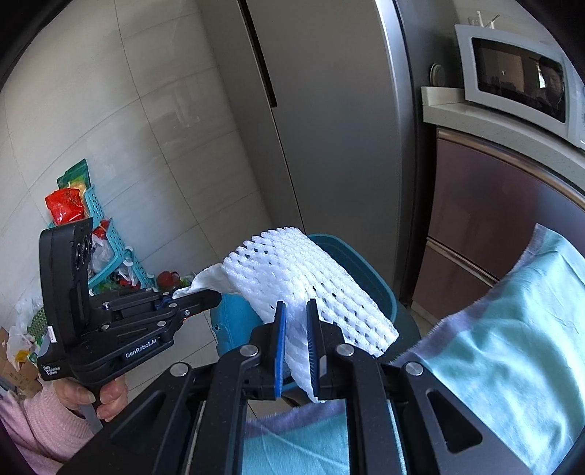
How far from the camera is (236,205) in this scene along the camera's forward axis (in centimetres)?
128.2

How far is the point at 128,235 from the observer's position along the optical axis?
0.986 metres

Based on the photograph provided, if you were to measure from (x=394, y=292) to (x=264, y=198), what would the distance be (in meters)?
0.910

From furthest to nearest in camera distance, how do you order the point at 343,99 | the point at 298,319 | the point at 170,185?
the point at 170,185 > the point at 343,99 > the point at 298,319

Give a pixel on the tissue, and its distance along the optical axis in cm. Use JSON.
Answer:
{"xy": [205, 279], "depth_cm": 18.2}

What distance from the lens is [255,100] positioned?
747 millimetres

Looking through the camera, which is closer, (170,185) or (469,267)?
(469,267)

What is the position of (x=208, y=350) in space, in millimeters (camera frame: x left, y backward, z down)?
(425, -987, 487)

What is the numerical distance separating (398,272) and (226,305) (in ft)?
1.895

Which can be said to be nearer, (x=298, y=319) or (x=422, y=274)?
(x=298, y=319)

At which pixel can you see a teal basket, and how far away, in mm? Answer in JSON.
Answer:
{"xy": [106, 240], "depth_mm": 742}

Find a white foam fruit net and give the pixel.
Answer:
[303,274]

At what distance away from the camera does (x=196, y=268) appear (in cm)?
133.7

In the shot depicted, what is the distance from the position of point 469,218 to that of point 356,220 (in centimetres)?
35.1

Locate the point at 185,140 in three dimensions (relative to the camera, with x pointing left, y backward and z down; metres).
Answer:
(0.552, -0.944, -0.573)

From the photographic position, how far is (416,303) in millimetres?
756

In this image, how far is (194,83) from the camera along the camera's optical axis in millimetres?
797

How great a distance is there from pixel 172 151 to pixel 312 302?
116.5 centimetres

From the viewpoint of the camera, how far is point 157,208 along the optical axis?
102.6 cm

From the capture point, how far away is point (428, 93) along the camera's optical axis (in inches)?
12.79
